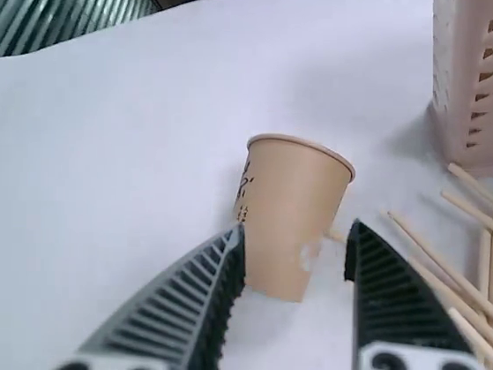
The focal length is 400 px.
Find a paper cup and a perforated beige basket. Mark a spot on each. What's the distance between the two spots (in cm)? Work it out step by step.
Paper cup: at (295, 179), depth ≈ 22.4 cm
Perforated beige basket: at (489, 109), depth ≈ 20.8 cm
Difference in the image plane ≈ 10.6 cm
Depth difference = 22.4 − 20.8 = 1.6 cm
Straight-line distance = √(difference in the image plane² + depth difference²) = √(10.6² + 1.6²) = 10.7 cm
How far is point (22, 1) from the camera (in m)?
0.70
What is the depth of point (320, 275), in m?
0.26
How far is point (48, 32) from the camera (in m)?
0.74
